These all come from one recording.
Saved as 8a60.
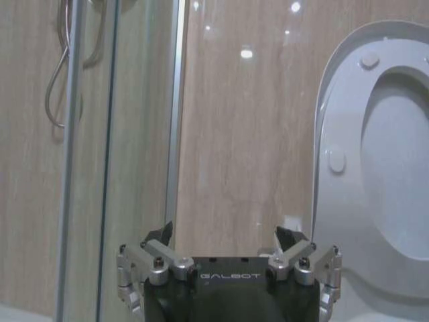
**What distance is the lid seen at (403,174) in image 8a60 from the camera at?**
Roughly 47.9 cm from the viewpoint.

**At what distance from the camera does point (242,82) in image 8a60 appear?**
Its depth is about 80.0 cm.

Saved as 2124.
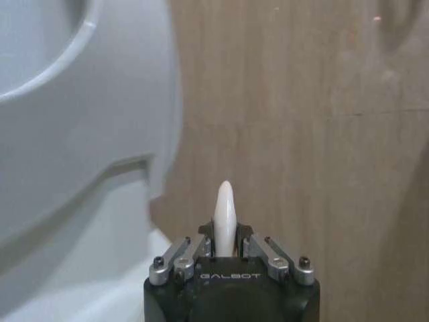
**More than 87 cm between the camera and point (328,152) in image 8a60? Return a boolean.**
False

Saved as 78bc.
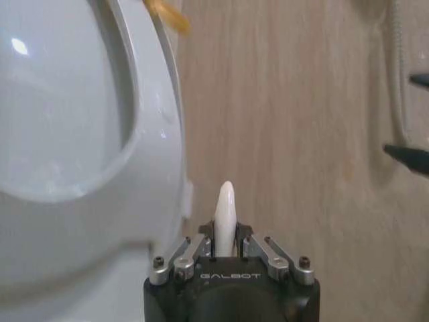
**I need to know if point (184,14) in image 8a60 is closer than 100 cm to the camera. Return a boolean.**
True

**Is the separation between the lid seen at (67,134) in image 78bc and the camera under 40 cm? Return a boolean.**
True

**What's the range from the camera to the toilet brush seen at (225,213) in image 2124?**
Estimated at 20.1 cm.

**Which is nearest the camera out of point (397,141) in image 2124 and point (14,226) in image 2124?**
Point (14,226) in image 2124 sits closer.

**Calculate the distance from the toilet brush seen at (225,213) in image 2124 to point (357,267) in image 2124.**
Around 35.0 cm.

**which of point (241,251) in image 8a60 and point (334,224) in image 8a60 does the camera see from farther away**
point (241,251) in image 8a60

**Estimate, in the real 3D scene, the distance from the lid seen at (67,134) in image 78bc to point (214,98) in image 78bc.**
approx 49.1 cm

